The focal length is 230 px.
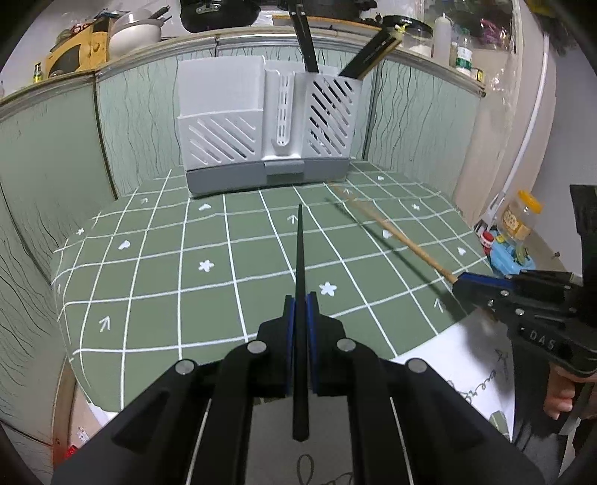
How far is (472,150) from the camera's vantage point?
24.15 inches

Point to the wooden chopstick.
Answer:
[392,228]

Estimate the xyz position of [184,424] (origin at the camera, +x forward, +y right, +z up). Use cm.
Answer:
(4.5, -3.3, -5.1)

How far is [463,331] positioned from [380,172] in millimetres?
326

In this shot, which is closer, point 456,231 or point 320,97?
point 320,97

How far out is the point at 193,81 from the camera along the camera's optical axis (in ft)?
0.660

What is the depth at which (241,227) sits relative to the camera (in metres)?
0.236

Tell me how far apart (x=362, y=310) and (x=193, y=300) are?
13.4 cm

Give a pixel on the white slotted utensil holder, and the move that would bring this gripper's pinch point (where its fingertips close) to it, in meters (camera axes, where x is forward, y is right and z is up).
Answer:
(269, 123), offset (0.127, -0.036, 0.190)

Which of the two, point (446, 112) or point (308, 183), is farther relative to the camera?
point (446, 112)

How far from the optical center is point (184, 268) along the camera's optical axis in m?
0.187

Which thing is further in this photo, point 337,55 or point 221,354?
point 337,55

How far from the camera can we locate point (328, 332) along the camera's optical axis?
88mm

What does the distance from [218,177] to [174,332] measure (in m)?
0.198

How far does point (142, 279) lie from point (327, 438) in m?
0.192

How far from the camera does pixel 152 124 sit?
0.528 metres

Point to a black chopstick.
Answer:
(299, 254)

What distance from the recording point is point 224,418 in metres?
0.046

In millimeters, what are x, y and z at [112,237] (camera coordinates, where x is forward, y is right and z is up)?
(207, -220, 12)

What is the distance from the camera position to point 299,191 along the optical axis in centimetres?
30.6
